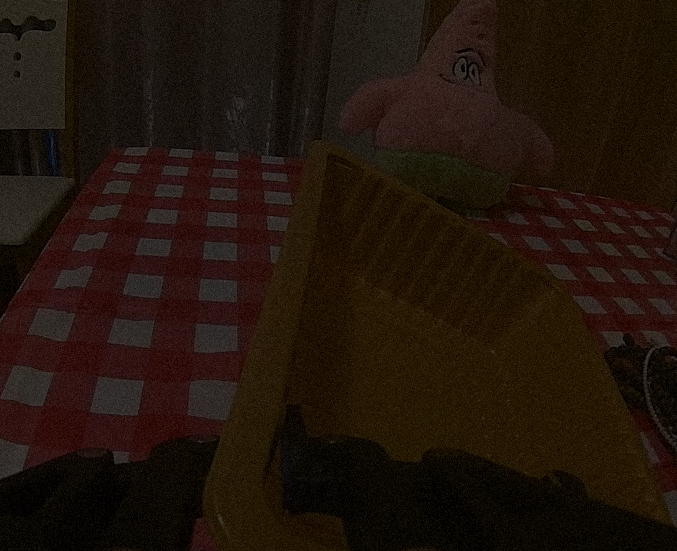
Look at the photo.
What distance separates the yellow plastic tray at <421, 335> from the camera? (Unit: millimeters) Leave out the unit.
321
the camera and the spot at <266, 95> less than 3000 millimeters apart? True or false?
true
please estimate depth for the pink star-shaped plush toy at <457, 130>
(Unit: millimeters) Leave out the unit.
495
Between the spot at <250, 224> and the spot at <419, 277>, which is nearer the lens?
spot at <419, 277>
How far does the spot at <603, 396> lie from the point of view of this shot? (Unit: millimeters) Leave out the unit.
257
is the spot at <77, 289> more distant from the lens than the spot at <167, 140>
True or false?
false
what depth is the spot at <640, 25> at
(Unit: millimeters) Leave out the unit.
570
